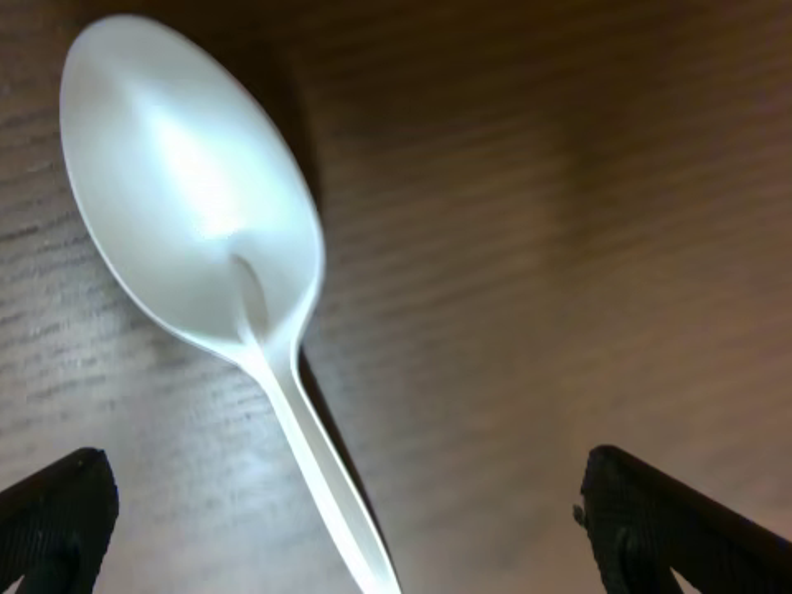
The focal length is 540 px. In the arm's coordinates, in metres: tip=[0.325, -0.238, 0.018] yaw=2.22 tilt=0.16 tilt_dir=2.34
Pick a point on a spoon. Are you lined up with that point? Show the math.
Spoon: pixel (190, 192)
Going straight down, the gripper lands at: (318, 399)
Gap right in the image ≈ -0.023 m
Gap up in the image ≈ 0.049 m
Image right, in the arm's axes = (cos(yaw), sin(yaw)) = (cos(2.22), sin(2.22)) = (-0.605, 0.797)
Image up, in the arm's axes = (-sin(yaw), cos(yaw)) = (-0.797, -0.605)
Move = gap right × image right + gap up × image up = -0.023 × (-0.605, 0.797) + 0.049 × (-0.797, -0.605) = (-0.025, -0.048) m
New position = tip + move = (0.325, -0.238) + (-0.025, -0.048) = (0.300, -0.286) m
Length of the move = √((-0.025)² + (-0.048)²) = 0.054 m
Lined up (within 0.02 m)? 0.054 ≥ 0.02, so no
